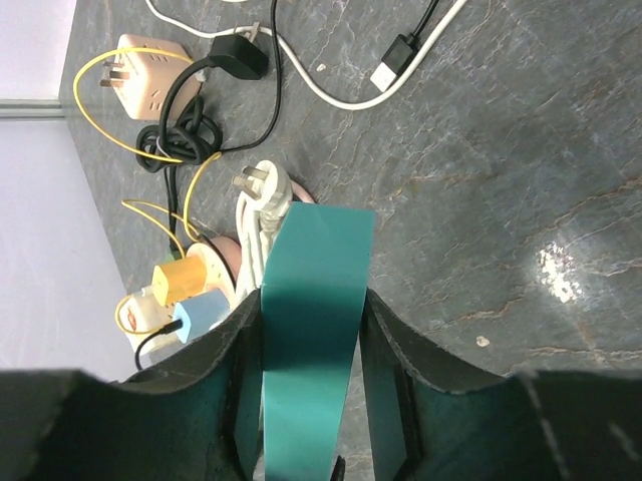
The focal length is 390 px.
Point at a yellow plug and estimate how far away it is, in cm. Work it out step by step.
Position in the image: (179, 280)
Opposite edges: (153, 287), (206, 273)
Span in pixels = √((206 − 153)² + (287 − 273)²) = 55 px
Physical span ≈ 5.2 cm
Distance = focal length × physical span / span in pixels = 390 × 5.2 / 55 = 36.9 cm
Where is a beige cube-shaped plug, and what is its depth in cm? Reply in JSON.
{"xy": [141, 75], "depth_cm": 33.3}
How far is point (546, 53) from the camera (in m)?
0.172
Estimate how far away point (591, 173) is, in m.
0.171
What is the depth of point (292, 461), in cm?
16.3
